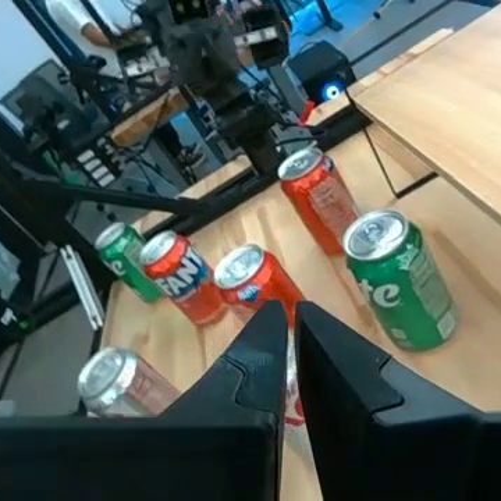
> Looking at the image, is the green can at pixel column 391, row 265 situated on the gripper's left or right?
right
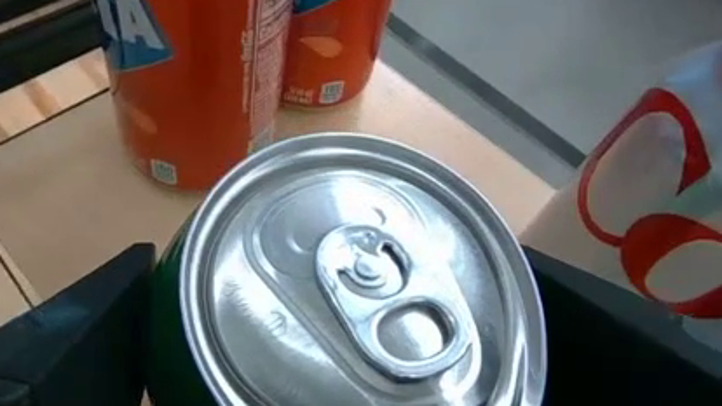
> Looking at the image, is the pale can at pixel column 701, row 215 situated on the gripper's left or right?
right
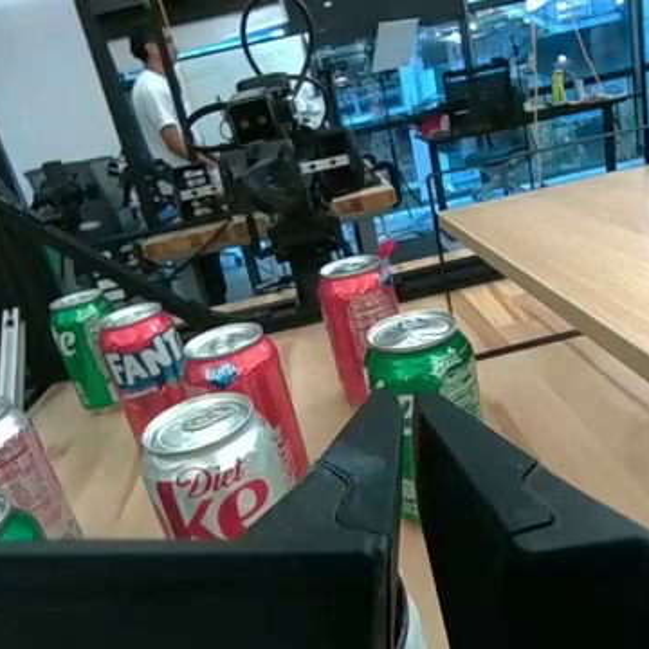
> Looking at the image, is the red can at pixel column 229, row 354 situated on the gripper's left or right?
left
